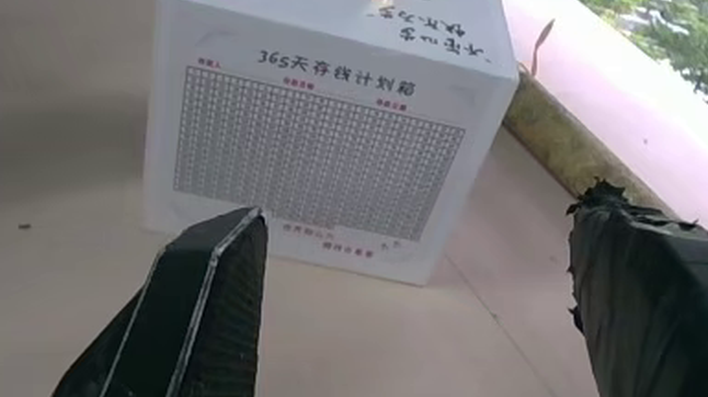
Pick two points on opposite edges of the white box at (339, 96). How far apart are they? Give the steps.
Actual span ~ 18.6 cm
Edge pixels: (155, 57), (497, 130)
Span in the image = sqrt((497 - 155)**2 + (130 - 57)**2) = 350 px
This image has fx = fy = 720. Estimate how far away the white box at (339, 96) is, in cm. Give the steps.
Distance from the camera = focal length * actual span / span in the image = 720 * 18.6 / 350 = 38.3 cm
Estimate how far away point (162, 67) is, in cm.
37.1
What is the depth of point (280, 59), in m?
0.370
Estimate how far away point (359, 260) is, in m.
0.445
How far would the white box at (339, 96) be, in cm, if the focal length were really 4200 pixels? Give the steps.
Distance from the camera = focal length * actual span / span in the image = 4200 * 18.6 / 350 = 223.2 cm
